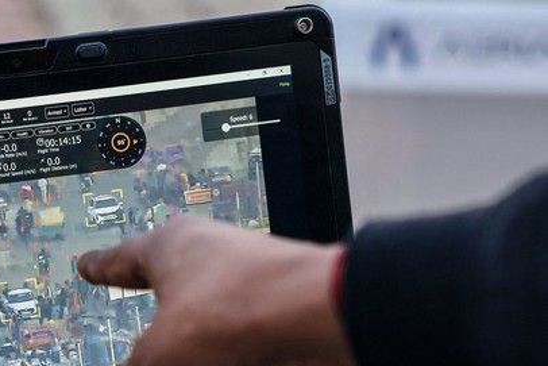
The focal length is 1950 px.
Question: Tell me the distance from the camera to the red thread bracelet at <339, 280>.
Answer: Around 714 mm

